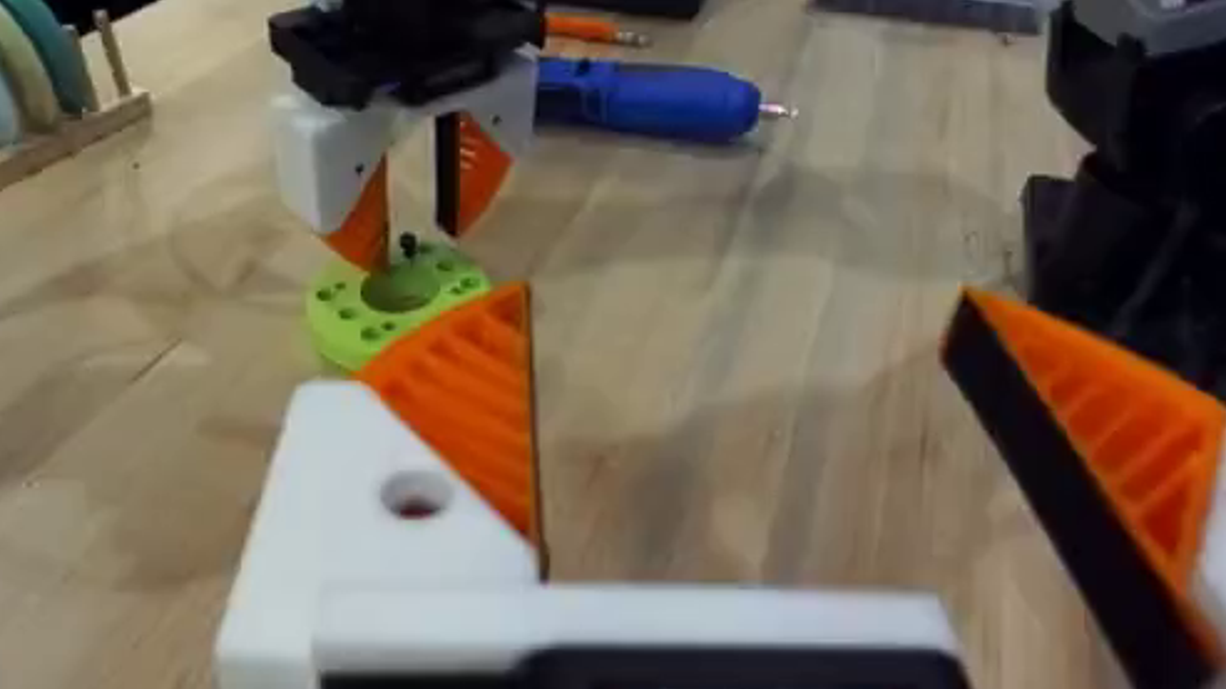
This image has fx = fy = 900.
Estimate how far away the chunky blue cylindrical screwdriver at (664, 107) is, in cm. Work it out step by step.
Real size: about 4.6 cm
Edge pixels: (662, 138), (669, 66)
Size in pixels = sqrt((669 - 662)^2 + (138 - 66)^2) = 72 px
Depth = focal length * real size / size in pixels = 900 * 4.6 / 72 = 57.5 cm
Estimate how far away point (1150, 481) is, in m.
0.154
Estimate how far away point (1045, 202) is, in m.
0.517
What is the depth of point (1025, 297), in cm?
47.7
